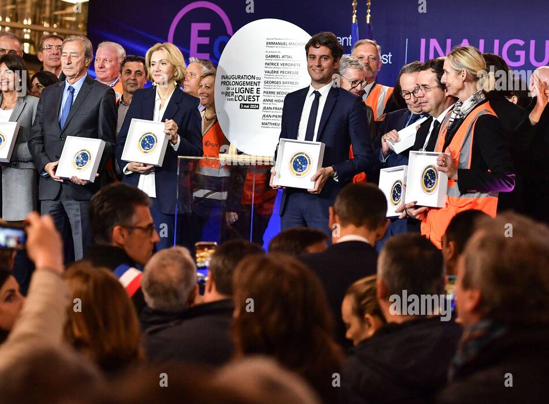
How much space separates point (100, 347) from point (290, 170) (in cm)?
349

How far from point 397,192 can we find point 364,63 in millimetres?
1618

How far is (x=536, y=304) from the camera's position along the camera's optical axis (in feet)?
6.21

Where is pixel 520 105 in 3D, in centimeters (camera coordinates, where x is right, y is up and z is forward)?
(171, 68, 631)

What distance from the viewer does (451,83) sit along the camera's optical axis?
530cm

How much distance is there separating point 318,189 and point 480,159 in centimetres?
100

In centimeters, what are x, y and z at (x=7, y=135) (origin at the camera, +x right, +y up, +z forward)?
(-187, 47, 626)

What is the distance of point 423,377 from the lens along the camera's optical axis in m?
2.34

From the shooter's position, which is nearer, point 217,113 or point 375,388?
point 375,388

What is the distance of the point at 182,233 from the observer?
574 centimetres

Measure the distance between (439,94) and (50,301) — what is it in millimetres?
4047

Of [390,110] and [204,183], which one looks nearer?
[204,183]

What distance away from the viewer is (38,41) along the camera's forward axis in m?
11.2

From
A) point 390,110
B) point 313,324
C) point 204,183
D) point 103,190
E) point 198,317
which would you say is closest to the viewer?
point 313,324

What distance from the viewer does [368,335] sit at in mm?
2813

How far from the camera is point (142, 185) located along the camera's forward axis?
6.15 m

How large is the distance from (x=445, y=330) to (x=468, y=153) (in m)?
2.93

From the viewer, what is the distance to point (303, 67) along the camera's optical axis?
734cm

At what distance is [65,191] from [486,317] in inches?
184

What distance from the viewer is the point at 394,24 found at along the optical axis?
718 centimetres

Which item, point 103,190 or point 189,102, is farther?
point 189,102

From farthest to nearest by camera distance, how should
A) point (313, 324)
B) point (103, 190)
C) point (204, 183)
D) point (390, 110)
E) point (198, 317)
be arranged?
1. point (390, 110)
2. point (204, 183)
3. point (103, 190)
4. point (198, 317)
5. point (313, 324)

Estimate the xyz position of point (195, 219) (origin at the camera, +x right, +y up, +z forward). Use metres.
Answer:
(-0.50, -0.11, 5.70)
